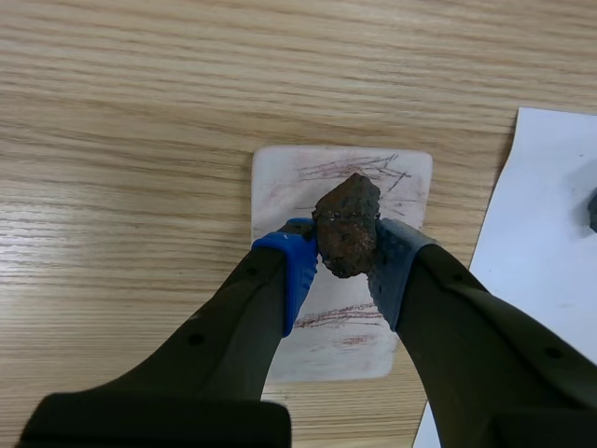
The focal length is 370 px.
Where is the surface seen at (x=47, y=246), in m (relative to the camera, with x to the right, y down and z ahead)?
(-0.093, 0.006, 0.132)

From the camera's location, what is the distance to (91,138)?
0.392ft

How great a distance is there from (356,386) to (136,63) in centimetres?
16.4

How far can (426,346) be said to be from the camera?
0.345ft

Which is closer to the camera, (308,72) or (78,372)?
(308,72)

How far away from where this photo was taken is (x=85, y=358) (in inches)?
6.03

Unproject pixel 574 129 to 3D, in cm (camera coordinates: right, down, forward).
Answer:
(10.4, -3.9, 13.9)

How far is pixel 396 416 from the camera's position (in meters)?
0.191

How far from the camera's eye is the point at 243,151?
0.127 metres

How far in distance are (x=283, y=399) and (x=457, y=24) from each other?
0.171 m

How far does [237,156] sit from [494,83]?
0.309ft

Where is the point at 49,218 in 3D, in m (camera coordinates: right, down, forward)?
(-0.089, -0.004, 0.128)

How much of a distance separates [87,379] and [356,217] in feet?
0.445

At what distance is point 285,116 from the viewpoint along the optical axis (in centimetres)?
12.4

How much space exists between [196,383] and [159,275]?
0.085m

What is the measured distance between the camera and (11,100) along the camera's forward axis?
112 mm

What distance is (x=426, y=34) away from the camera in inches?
4.69

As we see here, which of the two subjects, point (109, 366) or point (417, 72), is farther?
point (109, 366)

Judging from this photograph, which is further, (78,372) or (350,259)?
(78,372)

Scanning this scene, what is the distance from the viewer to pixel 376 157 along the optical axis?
0.122 metres

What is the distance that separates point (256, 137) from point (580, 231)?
0.144 meters
